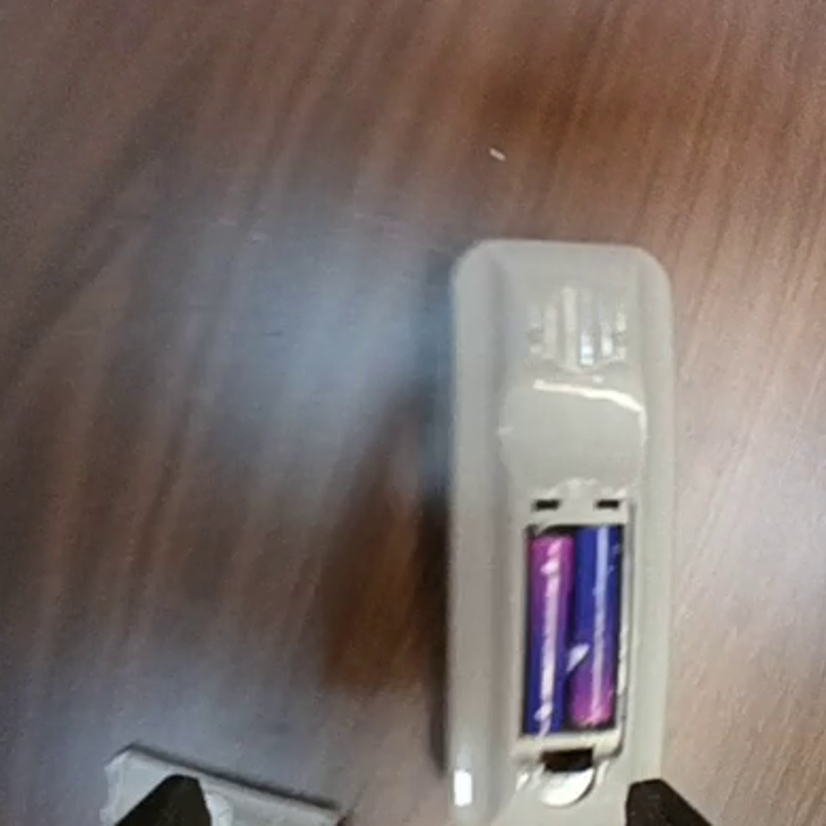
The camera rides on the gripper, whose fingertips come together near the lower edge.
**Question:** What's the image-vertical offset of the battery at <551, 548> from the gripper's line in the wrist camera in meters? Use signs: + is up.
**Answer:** +0.010

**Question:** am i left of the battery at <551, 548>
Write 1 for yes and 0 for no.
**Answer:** 1

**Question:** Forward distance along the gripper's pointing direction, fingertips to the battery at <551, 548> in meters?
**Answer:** 0.057

